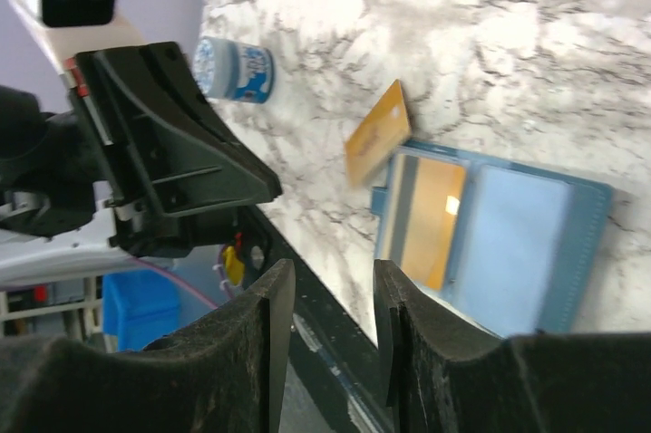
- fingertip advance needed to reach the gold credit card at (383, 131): 16.6 cm
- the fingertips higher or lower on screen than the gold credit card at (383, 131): Lower
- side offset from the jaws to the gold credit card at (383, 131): Right by 3.2 cm
